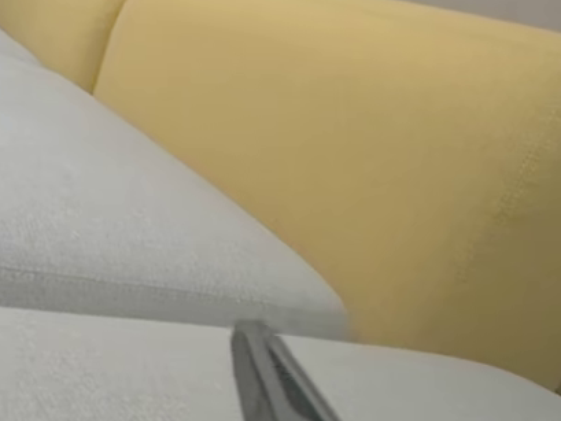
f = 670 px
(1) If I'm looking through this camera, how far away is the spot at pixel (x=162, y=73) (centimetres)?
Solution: Roughly 136.7 centimetres
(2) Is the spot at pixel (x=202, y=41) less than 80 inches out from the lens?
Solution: Yes
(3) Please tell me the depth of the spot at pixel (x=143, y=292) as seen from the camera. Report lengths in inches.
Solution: Roughly 23.4 inches
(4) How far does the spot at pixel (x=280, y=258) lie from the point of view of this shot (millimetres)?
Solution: Roughly 790 millimetres
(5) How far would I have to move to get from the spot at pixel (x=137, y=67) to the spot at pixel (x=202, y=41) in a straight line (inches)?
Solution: Roughly 9.4 inches
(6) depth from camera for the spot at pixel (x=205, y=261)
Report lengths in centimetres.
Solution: Roughly 67.4 centimetres
